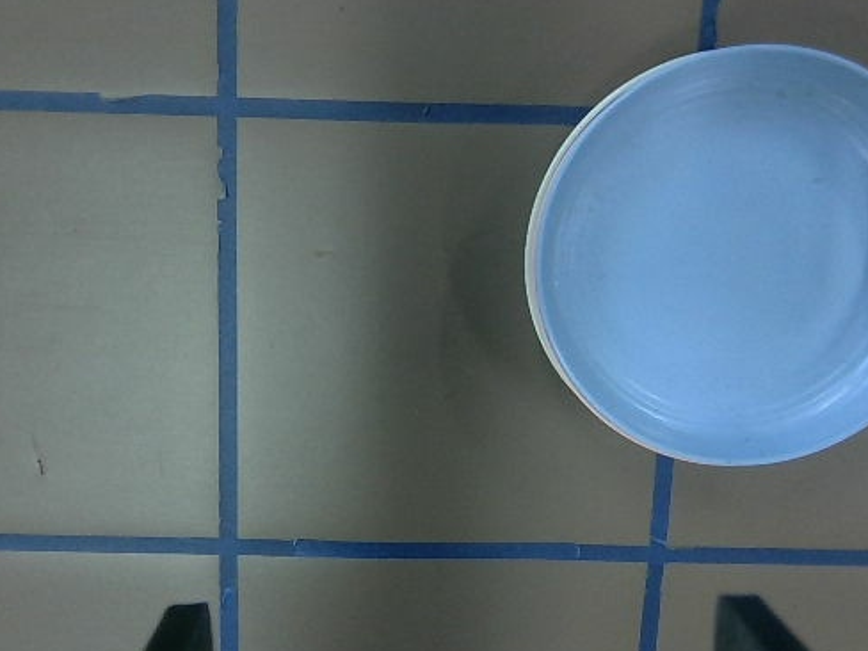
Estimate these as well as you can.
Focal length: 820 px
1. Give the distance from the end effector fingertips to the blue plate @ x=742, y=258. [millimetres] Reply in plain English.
The gap from the gripper tips to the blue plate @ x=742, y=258 is around 334 mm.
